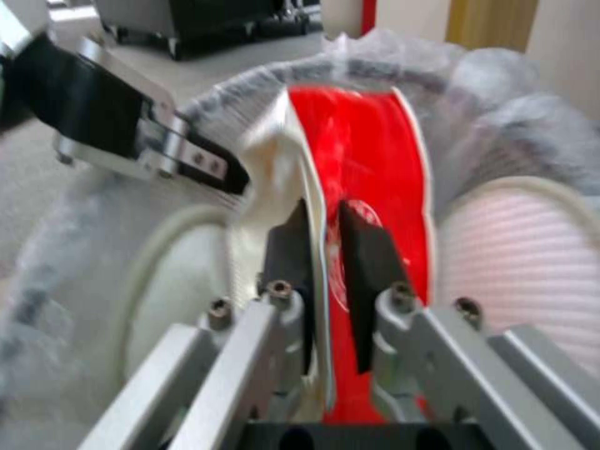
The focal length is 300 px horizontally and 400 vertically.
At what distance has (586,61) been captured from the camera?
2.614 feet
